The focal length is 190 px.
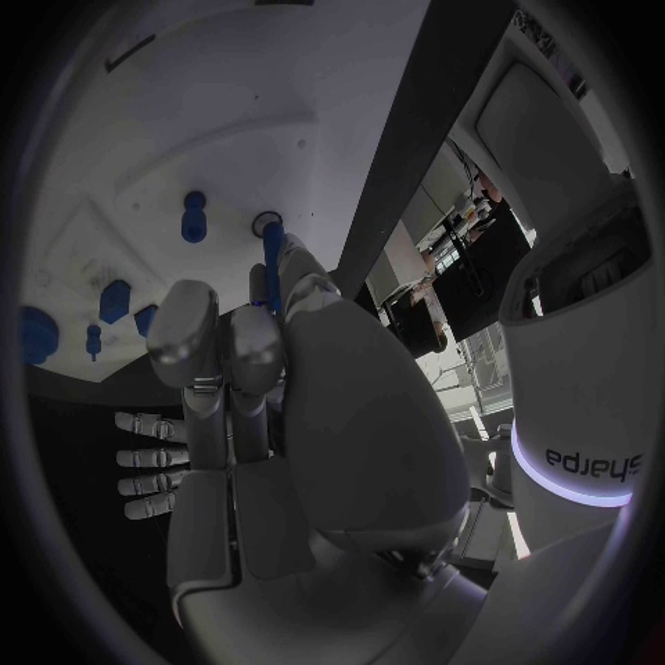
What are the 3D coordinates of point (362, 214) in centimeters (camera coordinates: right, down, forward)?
(3.3, -9.0, 16.3)

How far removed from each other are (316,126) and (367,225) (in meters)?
0.117

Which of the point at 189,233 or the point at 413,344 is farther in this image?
the point at 413,344

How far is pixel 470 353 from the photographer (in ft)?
7.806

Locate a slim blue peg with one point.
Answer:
(272, 262)

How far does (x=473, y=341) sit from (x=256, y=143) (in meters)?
3.219

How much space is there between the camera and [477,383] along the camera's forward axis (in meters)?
2.360

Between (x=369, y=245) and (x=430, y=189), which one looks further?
(x=430, y=189)

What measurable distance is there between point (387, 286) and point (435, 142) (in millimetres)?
1330

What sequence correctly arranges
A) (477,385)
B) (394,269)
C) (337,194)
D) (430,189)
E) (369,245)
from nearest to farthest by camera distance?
(337,194)
(369,245)
(430,189)
(394,269)
(477,385)

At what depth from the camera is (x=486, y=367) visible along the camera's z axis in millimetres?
2226

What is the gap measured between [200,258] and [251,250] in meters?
0.039

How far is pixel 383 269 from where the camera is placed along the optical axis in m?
1.369

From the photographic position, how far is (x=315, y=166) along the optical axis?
3.85 inches

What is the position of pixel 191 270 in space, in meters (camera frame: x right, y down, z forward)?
(-0.103, -0.037, 0.115)

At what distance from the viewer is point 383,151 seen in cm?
10.7

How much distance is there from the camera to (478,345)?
7.477 ft

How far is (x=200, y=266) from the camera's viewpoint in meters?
0.117
